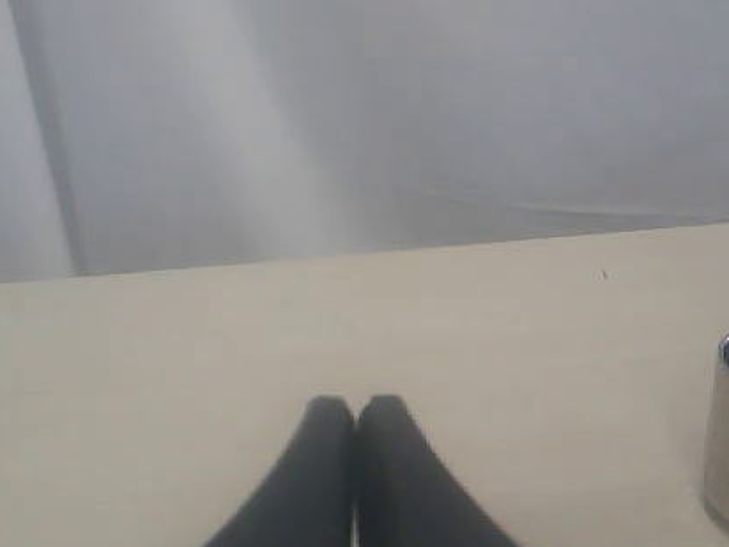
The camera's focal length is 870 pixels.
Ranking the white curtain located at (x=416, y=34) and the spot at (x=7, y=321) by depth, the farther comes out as the white curtain located at (x=416, y=34).
